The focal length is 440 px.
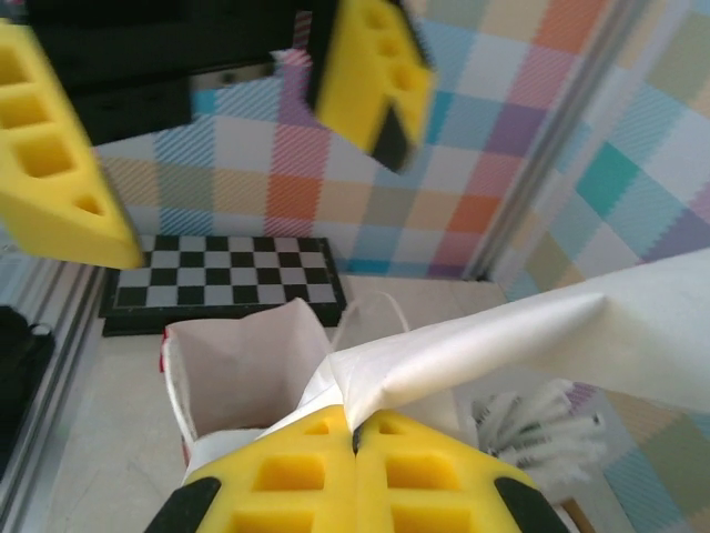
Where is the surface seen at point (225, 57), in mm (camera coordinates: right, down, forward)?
(-50, -84, 174)

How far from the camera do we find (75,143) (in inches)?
4.24

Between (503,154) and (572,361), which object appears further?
(503,154)

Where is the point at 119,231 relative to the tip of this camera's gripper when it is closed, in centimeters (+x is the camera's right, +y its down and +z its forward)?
(-5.9, -4.4, 1.6)

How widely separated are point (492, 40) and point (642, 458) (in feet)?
1.97

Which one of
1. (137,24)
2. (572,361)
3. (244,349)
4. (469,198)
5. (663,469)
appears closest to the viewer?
(572,361)

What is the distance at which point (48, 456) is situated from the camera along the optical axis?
1.578ft

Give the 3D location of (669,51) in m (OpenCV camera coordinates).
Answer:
(0.416, -0.281, 0.562)

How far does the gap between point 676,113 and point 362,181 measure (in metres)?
0.44

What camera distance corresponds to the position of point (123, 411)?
0.54 m

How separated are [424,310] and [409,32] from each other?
25.88 inches

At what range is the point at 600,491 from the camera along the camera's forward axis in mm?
598

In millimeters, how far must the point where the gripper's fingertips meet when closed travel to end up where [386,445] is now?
22

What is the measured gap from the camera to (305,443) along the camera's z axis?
2.88 inches

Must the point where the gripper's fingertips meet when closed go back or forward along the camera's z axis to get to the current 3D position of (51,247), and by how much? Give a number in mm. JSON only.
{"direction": "forward", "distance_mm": 20}

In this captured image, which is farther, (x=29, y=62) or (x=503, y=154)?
(x=503, y=154)

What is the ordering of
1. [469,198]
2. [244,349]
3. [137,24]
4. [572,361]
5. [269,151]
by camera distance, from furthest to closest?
[469,198]
[269,151]
[244,349]
[137,24]
[572,361]

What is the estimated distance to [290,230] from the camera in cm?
79.5

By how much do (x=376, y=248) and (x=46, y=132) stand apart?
76.6 cm

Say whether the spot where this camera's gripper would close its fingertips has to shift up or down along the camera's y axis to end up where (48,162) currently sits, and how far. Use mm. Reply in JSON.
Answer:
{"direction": "up", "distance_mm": 61}

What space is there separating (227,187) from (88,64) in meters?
0.57

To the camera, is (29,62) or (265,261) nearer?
(29,62)

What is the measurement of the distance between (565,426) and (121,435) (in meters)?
0.50

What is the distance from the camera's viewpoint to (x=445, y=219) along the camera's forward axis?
2.750ft

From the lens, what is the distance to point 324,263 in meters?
0.76

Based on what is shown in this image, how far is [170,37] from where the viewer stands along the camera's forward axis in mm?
155

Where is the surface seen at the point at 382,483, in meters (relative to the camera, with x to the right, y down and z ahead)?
(0.005, 0.030, 0.061)
